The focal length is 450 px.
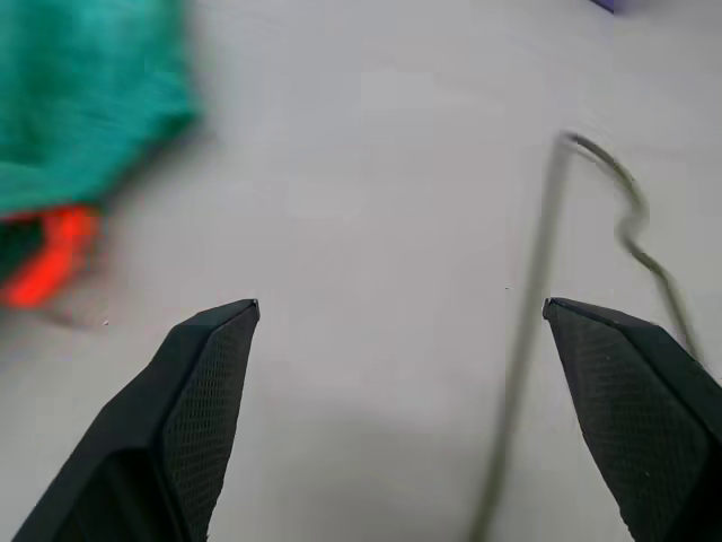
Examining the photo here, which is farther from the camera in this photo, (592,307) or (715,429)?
(592,307)

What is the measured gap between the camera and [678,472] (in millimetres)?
61

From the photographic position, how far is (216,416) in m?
0.08

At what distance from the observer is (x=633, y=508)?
0.07m

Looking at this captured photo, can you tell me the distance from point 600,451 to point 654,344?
23 millimetres

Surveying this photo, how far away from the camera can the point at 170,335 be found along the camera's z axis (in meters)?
0.08

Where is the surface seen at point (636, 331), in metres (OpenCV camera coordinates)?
(0.048, 0.010, 0.075)

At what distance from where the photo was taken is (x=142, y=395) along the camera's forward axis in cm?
6.3

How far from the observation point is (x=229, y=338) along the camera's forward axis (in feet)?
0.28

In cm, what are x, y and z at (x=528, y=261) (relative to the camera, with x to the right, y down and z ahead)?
(8.2, -0.4, 20.8)

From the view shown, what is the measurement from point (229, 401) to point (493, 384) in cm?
11.1

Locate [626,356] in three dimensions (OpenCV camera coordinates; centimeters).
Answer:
(4.5, 1.4, 7.3)

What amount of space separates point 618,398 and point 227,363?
69 millimetres

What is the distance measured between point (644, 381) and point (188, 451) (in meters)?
0.07

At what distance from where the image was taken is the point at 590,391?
3.33 inches

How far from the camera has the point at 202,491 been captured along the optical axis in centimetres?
6.9

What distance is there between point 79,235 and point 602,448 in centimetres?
18.6

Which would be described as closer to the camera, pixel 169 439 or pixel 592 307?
pixel 169 439

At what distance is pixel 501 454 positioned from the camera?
146 mm

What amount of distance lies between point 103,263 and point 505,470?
0.539 ft
